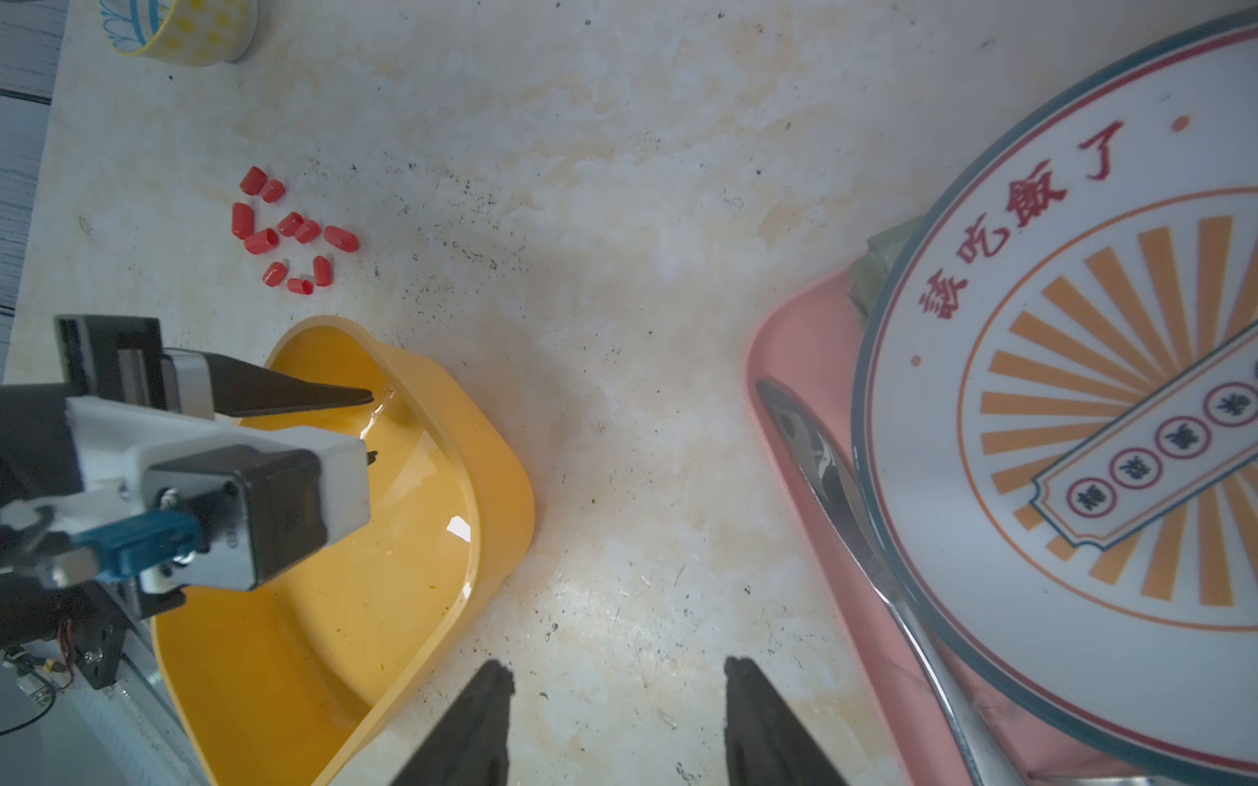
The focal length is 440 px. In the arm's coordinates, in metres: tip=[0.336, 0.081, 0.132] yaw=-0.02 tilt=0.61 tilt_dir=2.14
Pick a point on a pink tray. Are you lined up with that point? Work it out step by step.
Pink tray: pixel (806, 348)
Going straight down, the gripper lands at: (716, 539)
Error right in the picture ≈ 0.040 m
Error up in the picture ≈ 0.081 m
Picture right, in the arm's axes = (cos(yaw), sin(yaw)) = (cos(-0.02), sin(-0.02)) = (1.000, -0.020)
Picture up, in the arm's axes = (-sin(yaw), cos(yaw)) = (0.020, 1.000)
Move = error right * picture right + error up * picture up = 0.040 * (1.000, -0.020) + 0.081 * (0.020, 1.000) = (0.042, 0.080) m
New position = tip + move = (0.336, 0.081) + (0.042, 0.080) = (0.378, 0.161) m
Length of the move = sqrt(0.042^2 + 0.080^2) = 0.090 m
Lined up (within 0.02 m)? 0.090 >= 0.02, so no
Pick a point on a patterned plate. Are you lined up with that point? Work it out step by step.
Patterned plate: pixel (1055, 418)
Going straight down, the gripper lands at: (716, 539)
Error right in the picture ≈ 0.119 m
Error up in the picture ≈ 0.052 m
Picture right, in the arm's axes = (cos(yaw), sin(yaw)) = (cos(-0.02), sin(-0.02)) = (1.000, -0.020)
Picture up, in the arm's axes = (-sin(yaw), cos(yaw)) = (0.020, 1.000)
Move = error right * picture right + error up * picture up = 0.119 * (1.000, -0.020) + 0.052 * (0.020, 1.000) = (0.120, 0.050) m
New position = tip + move = (0.336, 0.081) + (0.120, 0.050) = (0.456, 0.131) m
Length of the move = sqrt(0.120^2 + 0.050^2) = 0.130 m
Lined up (within 0.02 m)? 0.130 >= 0.02, so no
